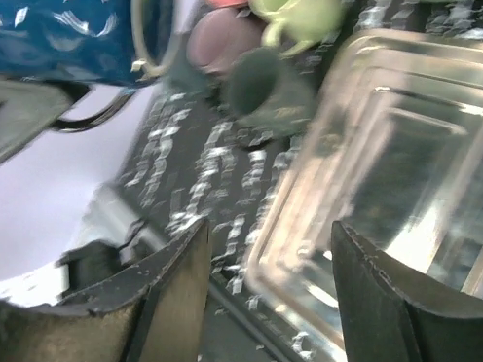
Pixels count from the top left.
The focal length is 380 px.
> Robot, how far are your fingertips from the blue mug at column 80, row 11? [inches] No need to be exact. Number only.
4
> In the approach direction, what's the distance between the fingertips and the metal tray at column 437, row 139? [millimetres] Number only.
196
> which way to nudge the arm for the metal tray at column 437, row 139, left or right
right
